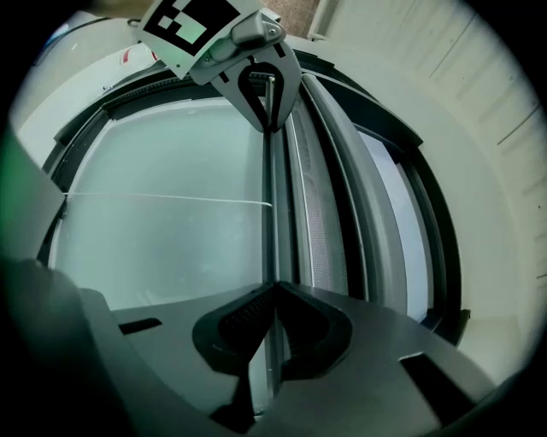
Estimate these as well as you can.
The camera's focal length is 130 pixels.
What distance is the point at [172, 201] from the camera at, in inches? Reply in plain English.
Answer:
The point at [172, 201] sits about 7.2 in away.
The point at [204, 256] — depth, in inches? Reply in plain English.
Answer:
Roughly 6.6 in from the viewpoint.
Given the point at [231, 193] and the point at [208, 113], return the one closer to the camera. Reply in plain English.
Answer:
The point at [231, 193] is the nearer one.
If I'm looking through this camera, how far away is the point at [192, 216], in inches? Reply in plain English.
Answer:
Depth: 7.2 in.
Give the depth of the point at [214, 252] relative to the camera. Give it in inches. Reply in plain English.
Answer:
Estimated at 6.8 in.
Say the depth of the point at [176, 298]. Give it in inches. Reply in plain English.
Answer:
About 5.4 in from the camera.
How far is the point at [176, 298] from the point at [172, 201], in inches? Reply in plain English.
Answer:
My estimate is 5.9 in.
